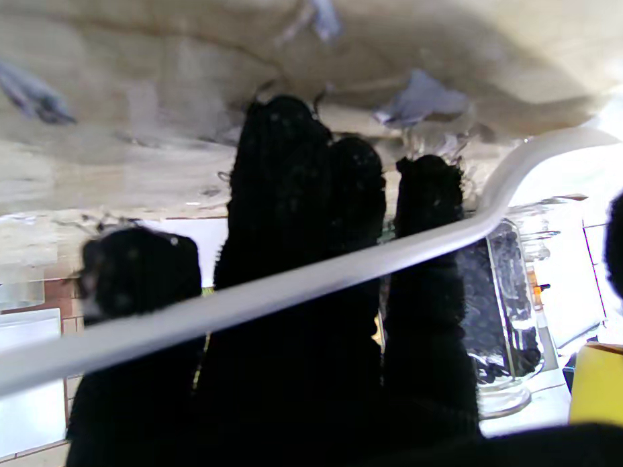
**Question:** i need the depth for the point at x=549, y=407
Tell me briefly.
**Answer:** About 40.3 inches.

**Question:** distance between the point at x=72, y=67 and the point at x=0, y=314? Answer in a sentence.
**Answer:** That's roughly 24.4 inches.

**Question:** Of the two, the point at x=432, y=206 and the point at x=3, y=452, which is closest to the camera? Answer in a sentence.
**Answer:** The point at x=432, y=206 is closer to the camera.

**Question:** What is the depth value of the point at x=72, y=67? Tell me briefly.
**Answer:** Close to 1.9 inches.

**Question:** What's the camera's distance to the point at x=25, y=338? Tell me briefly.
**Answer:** Approximately 19.8 inches.

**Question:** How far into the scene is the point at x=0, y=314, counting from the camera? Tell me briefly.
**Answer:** About 19.6 inches.

